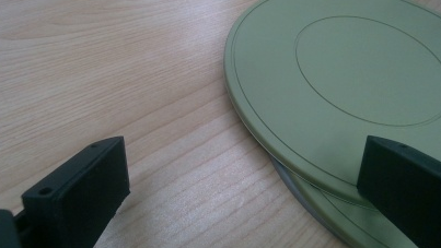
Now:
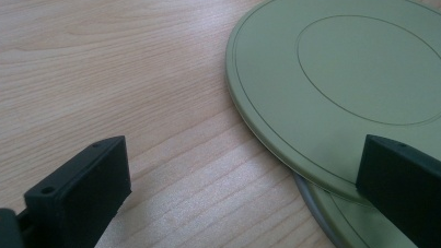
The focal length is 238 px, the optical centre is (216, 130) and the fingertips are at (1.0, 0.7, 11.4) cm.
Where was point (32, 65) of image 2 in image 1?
[18, 52]
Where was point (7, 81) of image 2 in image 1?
out of view
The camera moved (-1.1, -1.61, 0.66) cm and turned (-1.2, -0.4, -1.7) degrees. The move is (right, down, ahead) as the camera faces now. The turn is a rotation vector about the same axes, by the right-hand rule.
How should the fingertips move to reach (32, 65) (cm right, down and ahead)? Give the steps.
Same point in image 1: (18, 52)
Lens distortion: small
With the camera's turn undone = (18, 52) rotated by (1.2, 0.4, 1.7) degrees = (22, 41)
Disparity in y = 41 - 65 = -24 px
Pixels from centre = 41 - 130 = -89 px
Depth = (focal length * move down - pixels from centre * move ahead) / disparity = (238 * (-1.61) - (-89) * 0.66) / (-24) = (-383.18 - (-58.74)) / (-24) = -324.44 / (-24) = 13.5 cm
Right of the camera ~ -10.6 cm
Down from the camera ~ -3.7 cm
Offset = (right, down, depth) - fingertips = (-10.6, -3.7, 13.5) - (1.0, 0.7, 11.4) = (-11.6, -4.4, 2.1) cm
Is that point where the fingertips would close? no
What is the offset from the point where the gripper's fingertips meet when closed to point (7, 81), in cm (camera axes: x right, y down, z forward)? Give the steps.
Same point in image 1: out of view, so can't triangulate
Depth ~ 13.1 cm
Right of the camera ~ -11.7 cm
Down from the camera ~ -2.7 cm
Offset = (right, down, depth) - fingertips = (-11.7, -2.7, 13.1) - (1.0, 0.7, 11.4) = (-12.7, -3.4, 1.7) cm
Is that point where the fingertips would close? no
